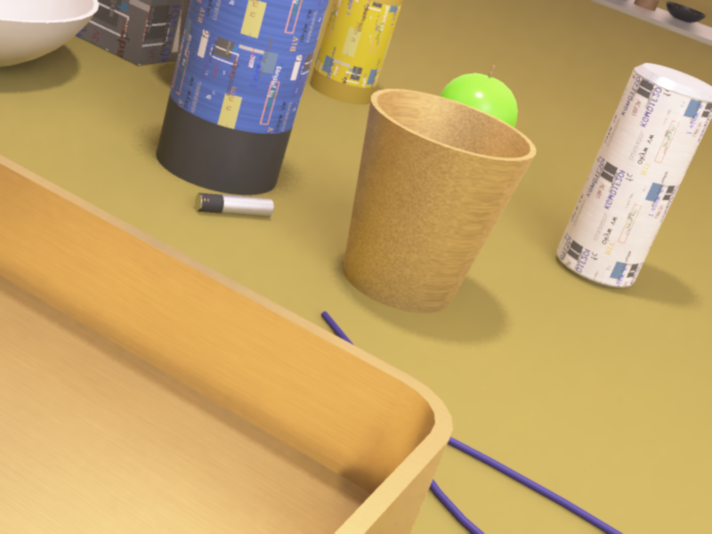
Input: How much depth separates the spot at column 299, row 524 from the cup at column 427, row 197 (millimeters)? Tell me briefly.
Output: 140 millimeters more distance.
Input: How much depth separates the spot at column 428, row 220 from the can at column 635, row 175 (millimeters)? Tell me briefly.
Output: 106 millimeters more distance.
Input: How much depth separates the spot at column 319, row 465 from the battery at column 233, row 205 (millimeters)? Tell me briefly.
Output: 180 millimeters more distance.
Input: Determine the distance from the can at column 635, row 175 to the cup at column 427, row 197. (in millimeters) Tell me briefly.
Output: About 175 millimeters apart.
